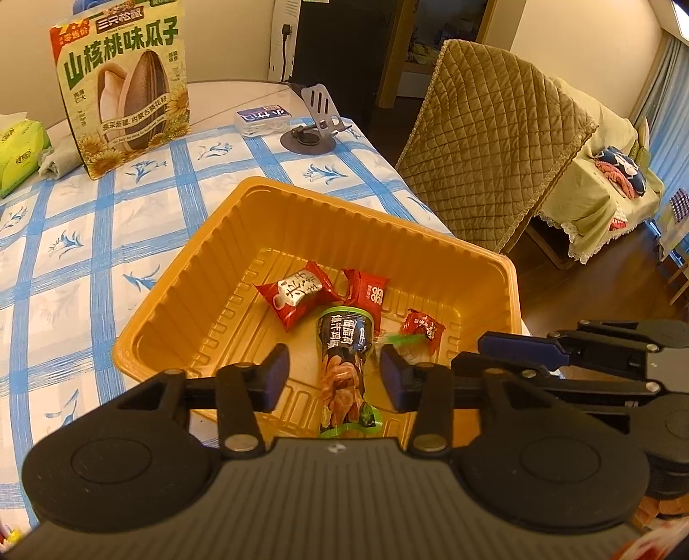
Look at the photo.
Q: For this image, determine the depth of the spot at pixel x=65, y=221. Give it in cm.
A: 30.4 centimeters
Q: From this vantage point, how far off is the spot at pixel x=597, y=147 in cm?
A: 178.5 centimeters
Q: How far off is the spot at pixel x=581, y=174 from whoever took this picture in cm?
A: 122.1 centimeters
